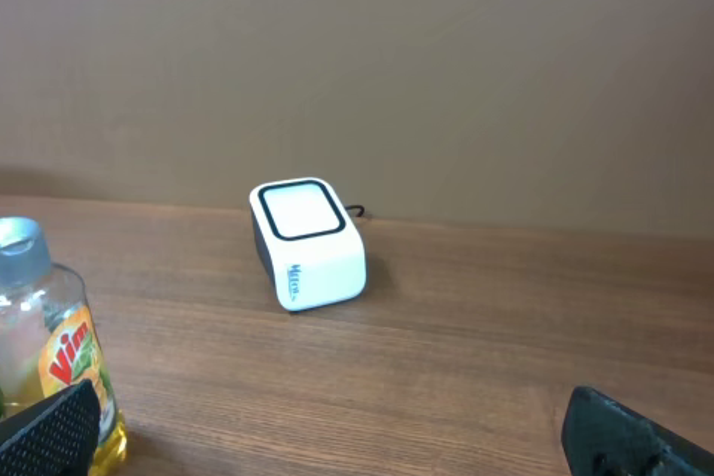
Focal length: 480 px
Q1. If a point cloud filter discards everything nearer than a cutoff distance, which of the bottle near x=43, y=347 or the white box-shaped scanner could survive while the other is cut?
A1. The white box-shaped scanner

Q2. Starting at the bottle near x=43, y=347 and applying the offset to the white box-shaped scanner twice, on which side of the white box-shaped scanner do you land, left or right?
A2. Right

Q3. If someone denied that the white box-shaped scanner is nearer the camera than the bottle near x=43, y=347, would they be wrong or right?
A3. Right

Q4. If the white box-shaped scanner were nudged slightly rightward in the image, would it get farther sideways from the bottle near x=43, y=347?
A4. Yes

